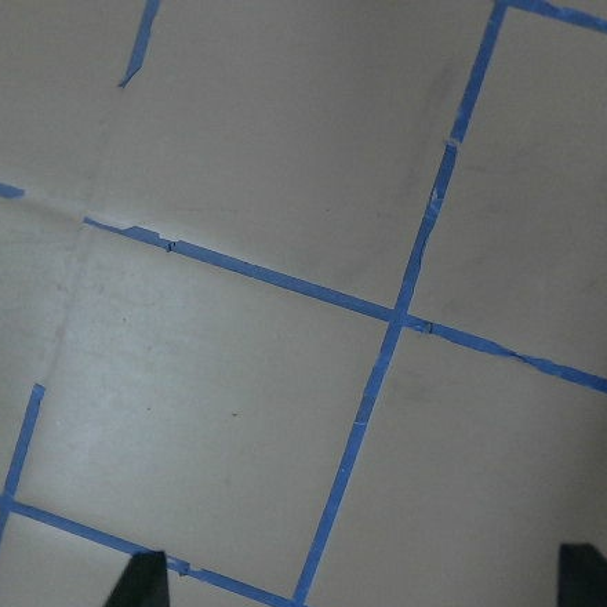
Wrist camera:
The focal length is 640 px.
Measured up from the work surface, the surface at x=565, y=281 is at 0.0 centimeters.
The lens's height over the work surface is 47.8 centimeters.
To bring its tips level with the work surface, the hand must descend 32.3 centimeters.
